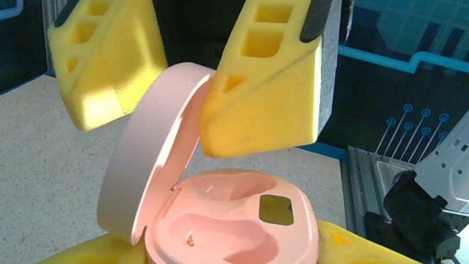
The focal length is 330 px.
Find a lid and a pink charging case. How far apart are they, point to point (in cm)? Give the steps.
Lid: pixel (151, 156), depth ≈ 6.6 cm
Pink charging case: pixel (232, 234), depth ≈ 7.1 cm
Difference in the image plane ≈ 2.4 cm
Depth difference = 7.1 - 6.6 = 0.5 cm
Straight-line distance = sqrt(difference in the image plane^2 + depth difference^2) = sqrt(2.4^2 + 0.5^2) = 2.5 cm
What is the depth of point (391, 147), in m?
0.728
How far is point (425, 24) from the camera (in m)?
0.607
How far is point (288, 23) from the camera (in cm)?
8.8
